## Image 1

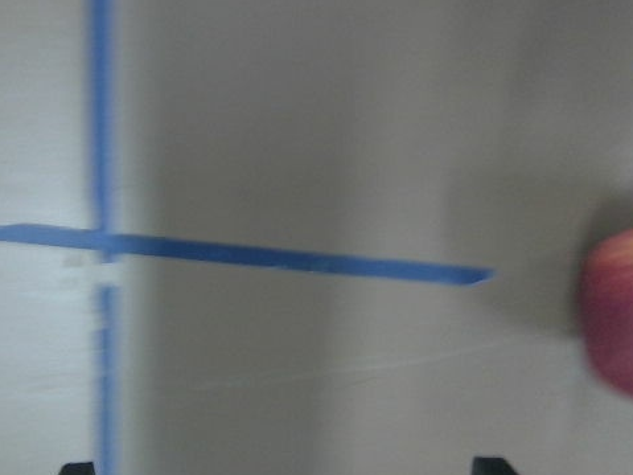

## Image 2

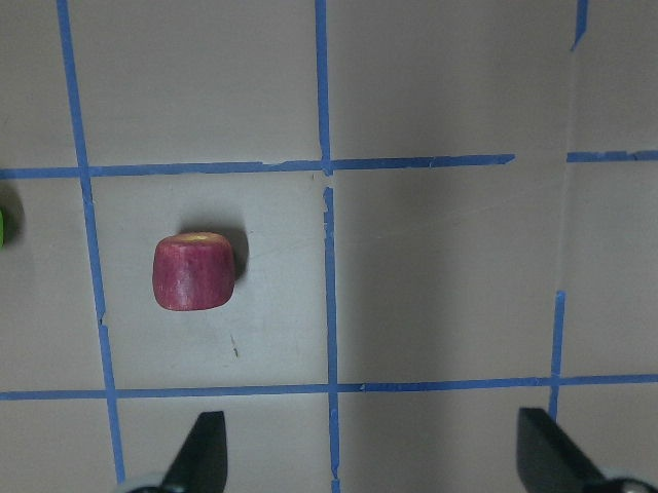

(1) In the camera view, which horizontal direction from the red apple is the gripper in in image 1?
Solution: left
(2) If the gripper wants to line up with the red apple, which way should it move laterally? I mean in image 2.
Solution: left
